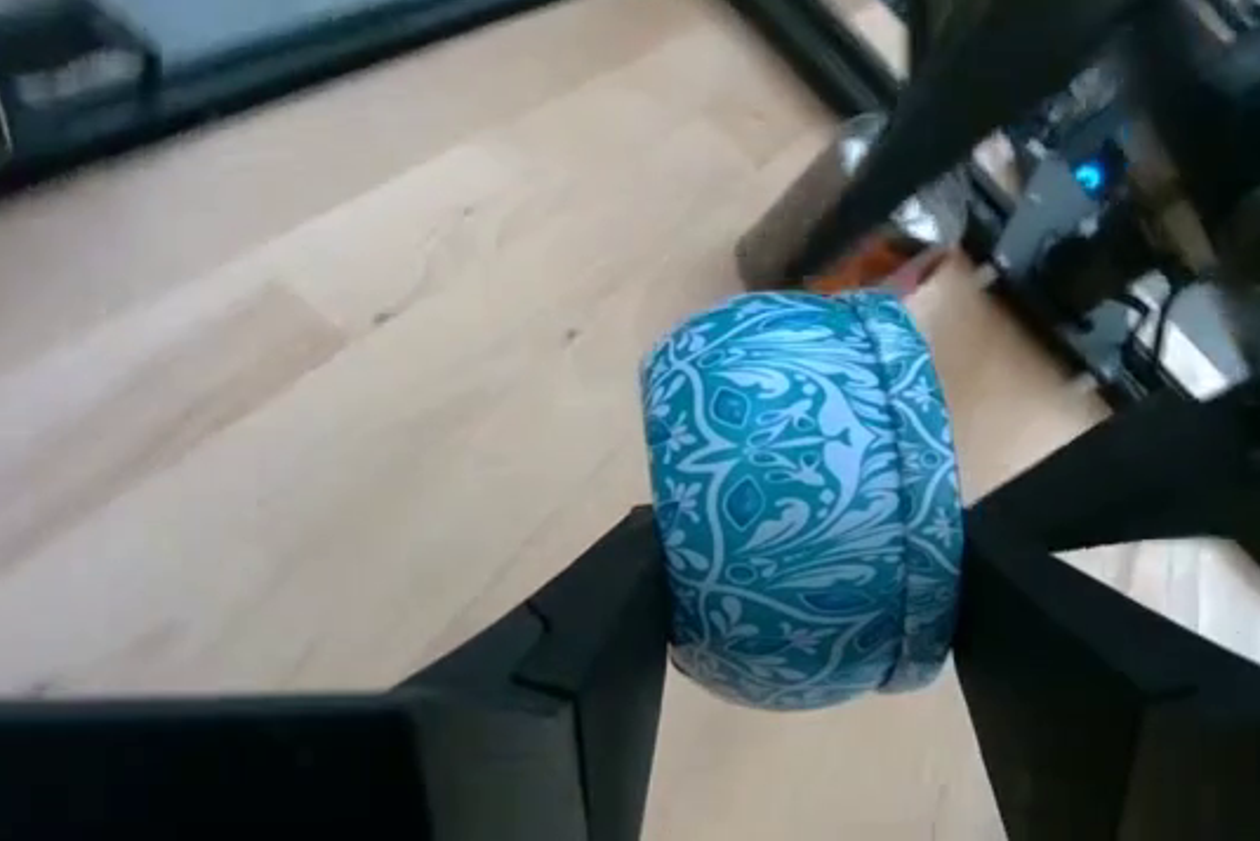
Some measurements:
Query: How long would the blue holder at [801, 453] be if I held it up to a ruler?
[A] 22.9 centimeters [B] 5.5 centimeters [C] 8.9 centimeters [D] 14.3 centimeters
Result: B
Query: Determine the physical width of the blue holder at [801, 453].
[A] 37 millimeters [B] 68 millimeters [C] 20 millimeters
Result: A
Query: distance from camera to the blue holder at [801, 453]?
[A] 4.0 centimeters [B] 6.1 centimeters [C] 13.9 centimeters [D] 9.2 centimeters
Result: D
